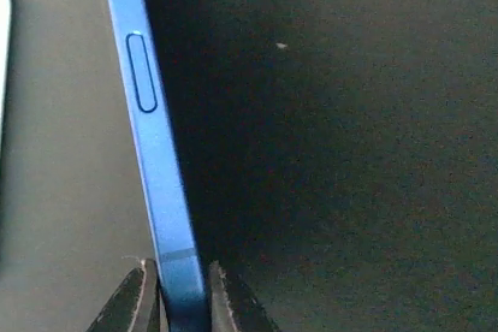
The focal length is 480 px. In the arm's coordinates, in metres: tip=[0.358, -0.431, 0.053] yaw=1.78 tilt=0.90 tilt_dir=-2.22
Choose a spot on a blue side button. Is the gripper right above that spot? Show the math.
Blue side button: pixel (137, 52)
Spot straight below the gripper: (279, 275)
Gap right in the image: about 0.003 m
Gap up in the image: about 0.045 m
Image right, in the arm's axes = (cos(yaw), sin(yaw)) = (cos(1.78), sin(1.78)) = (-0.208, 0.978)
Image up, in the arm's axes = (-sin(yaw), cos(yaw)) = (-0.978, -0.208)
Move = gap right * image right + gap up * image up = 0.003 * (-0.208, 0.978) + 0.045 * (-0.978, -0.208) = (-0.045, -0.006) m
Target = tip + move = (0.358, -0.431) + (-0.045, -0.006) = (0.313, -0.437) m
Distance to move = sqrt((-0.045)^2 + (-0.006)^2) = 0.045 m
Lined up (within 0.02 m)? 0.045 >= 0.02, so no
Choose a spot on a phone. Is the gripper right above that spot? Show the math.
Phone: pixel (183, 284)
Spot straight below the gripper: (279, 275)
Gap right in the image: about 0.010 m, after correcting for the viewing angle (in raw pixels, the point is left of the landing spot)
Gap up in the image: about 0.004 m
Image right, in the arm's axes = (cos(yaw), sin(yaw)) = (cos(1.78), sin(1.78)) = (-0.208, 0.978)
Image up, in the arm's axes = (-sin(yaw), cos(yaw)) = (-0.978, -0.208)
Move = gap right * image right + gap up * image up = 0.010 * (-0.208, 0.978) + 0.004 * (-0.978, -0.208) = (-0.006, 0.009) m
Target = tip + move = (0.358, -0.431) + (-0.006, 0.009) = (0.352, -0.422) m
Distance to move = sqrt((-0.006)^2 + 0.009^2) = 0.011 m
Lined up (within 0.02 m)? 0.011 < 0.02, so yes
